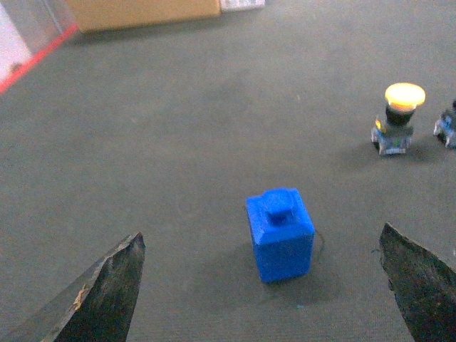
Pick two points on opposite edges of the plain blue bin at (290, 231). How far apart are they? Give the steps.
Physical size ≈ 4.6 cm
Endpoints: (252, 239), (313, 227)
Size in pixels = √((313 - 252)² + (239 - 227)²) = 62 px
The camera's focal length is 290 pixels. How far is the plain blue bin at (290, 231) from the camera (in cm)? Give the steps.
Depth = focal length × physical size / size in pixels = 290 × 4.6 / 62 = 21.5 cm
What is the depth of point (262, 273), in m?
0.25
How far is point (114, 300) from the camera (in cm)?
7.9
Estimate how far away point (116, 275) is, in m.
0.08
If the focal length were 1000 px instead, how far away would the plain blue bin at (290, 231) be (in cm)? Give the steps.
Depth = focal length × physical size / size in pixels = 1000 × 4.6 / 62 = 74.2 cm
